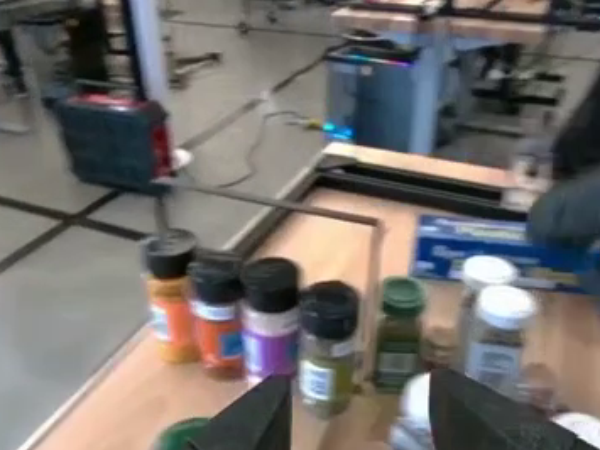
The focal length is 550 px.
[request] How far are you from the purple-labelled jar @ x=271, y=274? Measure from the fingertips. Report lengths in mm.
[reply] My estimate: 291 millimetres.
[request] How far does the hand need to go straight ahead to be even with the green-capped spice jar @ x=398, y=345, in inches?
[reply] Something like 13.3 inches.
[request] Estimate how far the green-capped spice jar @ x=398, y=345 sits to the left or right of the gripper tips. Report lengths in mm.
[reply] 68 millimetres right.
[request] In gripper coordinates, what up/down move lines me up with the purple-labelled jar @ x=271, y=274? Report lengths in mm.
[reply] Go 64 millimetres down.
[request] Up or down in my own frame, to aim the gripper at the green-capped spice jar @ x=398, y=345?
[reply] The gripper should go down.
